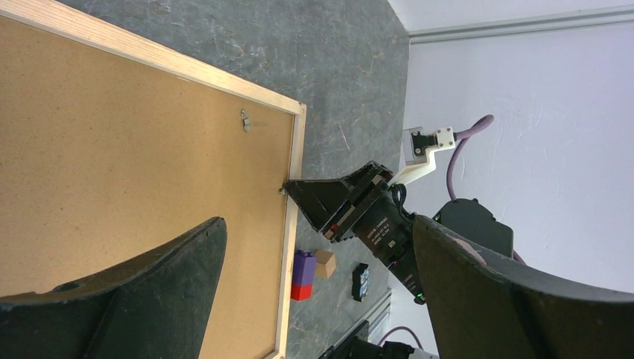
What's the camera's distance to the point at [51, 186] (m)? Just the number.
0.196
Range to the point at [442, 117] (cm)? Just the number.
88.2
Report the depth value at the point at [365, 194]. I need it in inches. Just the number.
12.9
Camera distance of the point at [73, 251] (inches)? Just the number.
8.2
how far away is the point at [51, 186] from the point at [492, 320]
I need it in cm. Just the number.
24.0
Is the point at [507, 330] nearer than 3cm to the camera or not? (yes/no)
No
